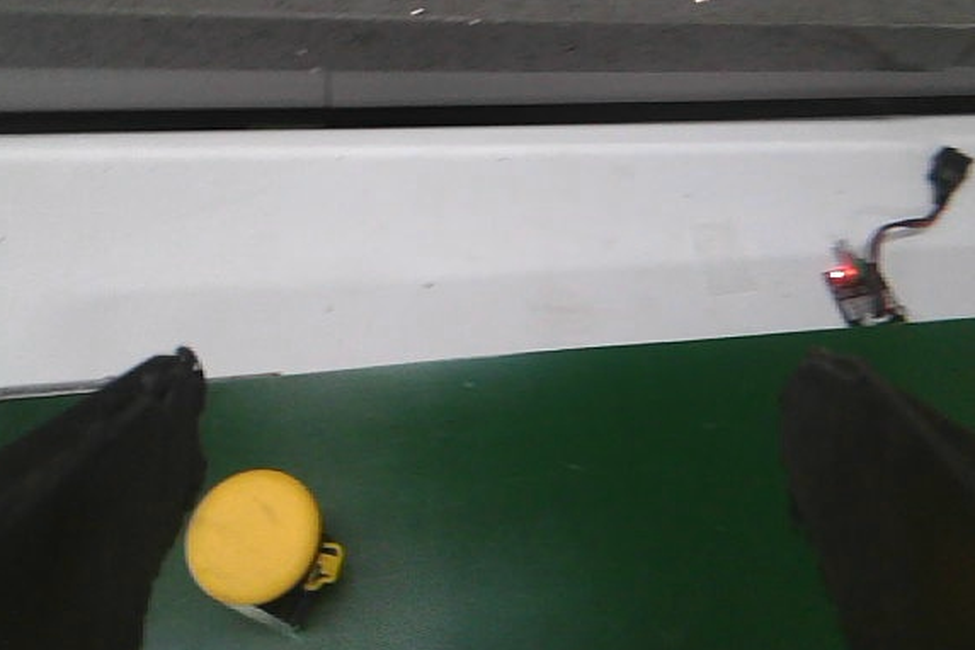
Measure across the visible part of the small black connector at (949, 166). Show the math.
Actual span ~ 3.2 cm
Edge pixels: (934, 193), (958, 152)
Span in pixels = sqrt((958 - 934)**2 + (193 - 152)**2) = 48 px
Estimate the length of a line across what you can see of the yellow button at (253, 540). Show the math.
Actual span ~ 3.9 cm
Edge pixels: (253, 470), (253, 603)
Span in pixels = 603 - 470 = 133 px
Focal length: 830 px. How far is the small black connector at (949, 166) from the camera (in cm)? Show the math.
Depth = focal length * actual span / span in pixels = 830 * 3.2 / 48 = 55.3 cm
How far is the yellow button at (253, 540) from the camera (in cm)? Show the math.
Depth = focal length * actual span / span in pixels = 830 * 3.9 / 133 = 24.3 cm
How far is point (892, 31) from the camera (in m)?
0.47
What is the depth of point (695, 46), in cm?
46.4
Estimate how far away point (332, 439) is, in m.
0.33
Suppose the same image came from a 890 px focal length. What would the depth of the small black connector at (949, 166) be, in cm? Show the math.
Depth = focal length * actual span / span in pixels = 890 * 3.2 / 48 = 59.3 cm
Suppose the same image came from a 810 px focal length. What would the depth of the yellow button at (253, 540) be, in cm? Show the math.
Depth = focal length * actual span / span in pixels = 810 * 3.9 / 133 = 23.8 cm
